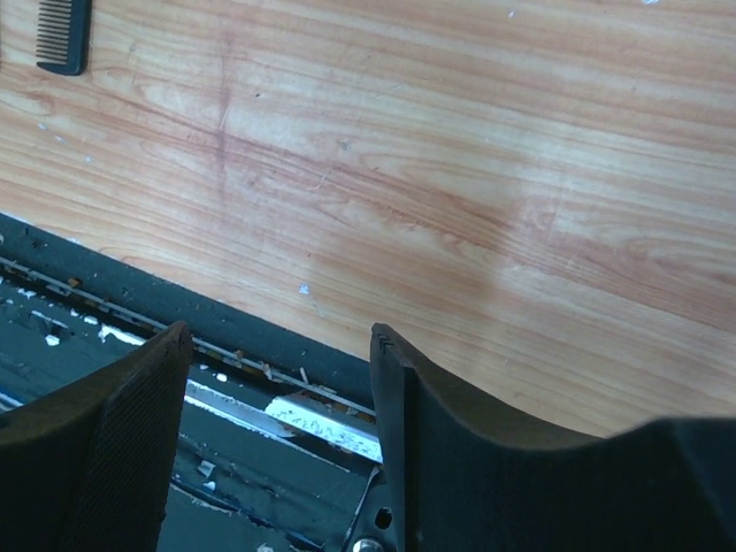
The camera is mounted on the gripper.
Where does the comb at pixel column 53, row 37 sit laterally compared with the fingertips, in cm? Just the number. Positive means left.
Answer:
9.9
Along the viewing direction, how far away is the comb at pixel column 53, row 37, in cm? Just the number.
Answer:
20.6
